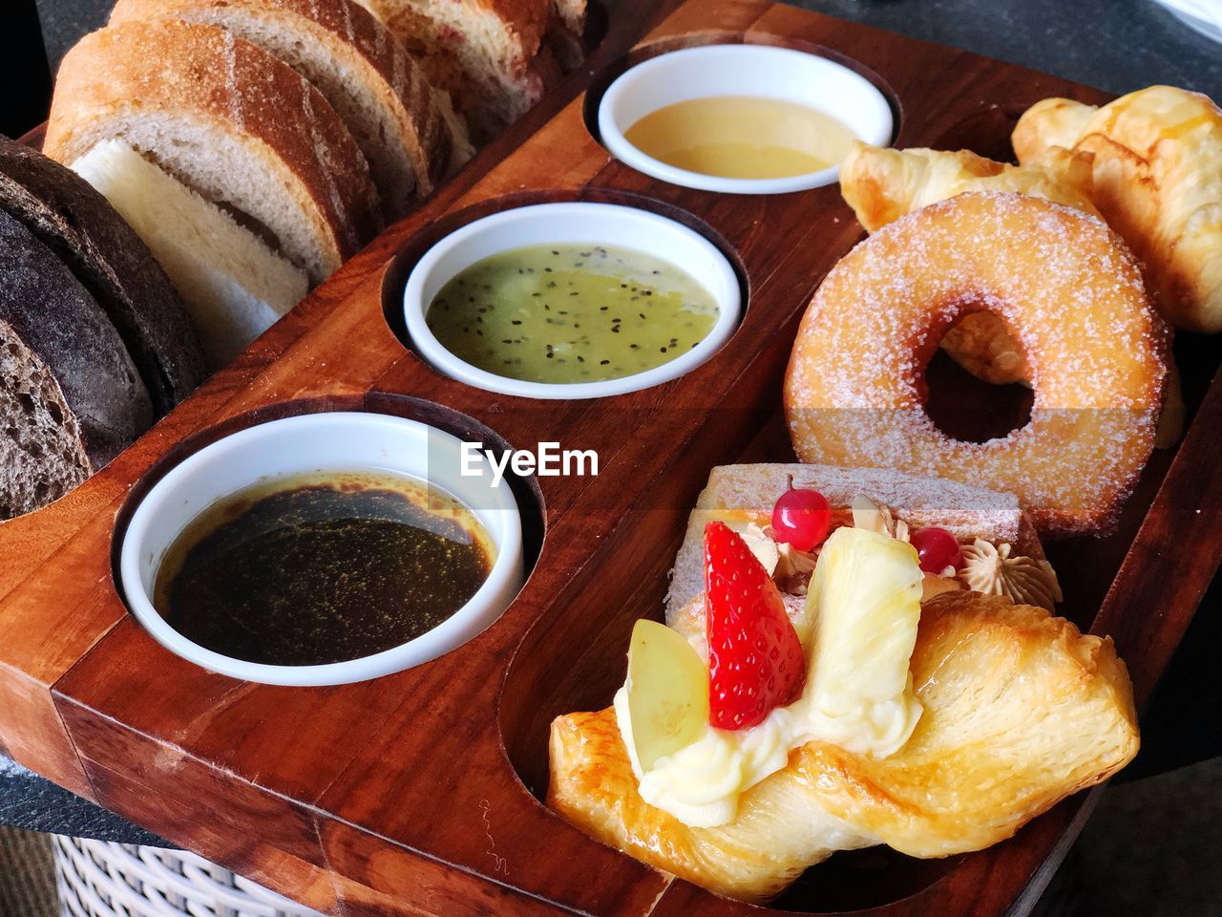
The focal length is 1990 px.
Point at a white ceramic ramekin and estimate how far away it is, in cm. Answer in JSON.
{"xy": [321, 457], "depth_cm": 39.5}
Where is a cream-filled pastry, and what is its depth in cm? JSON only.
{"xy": [837, 701], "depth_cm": 31.3}
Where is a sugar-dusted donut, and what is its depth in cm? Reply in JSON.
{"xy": [1042, 313], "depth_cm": 39.7}
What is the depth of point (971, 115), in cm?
48.2
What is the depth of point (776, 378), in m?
0.420
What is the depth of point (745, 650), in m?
0.313
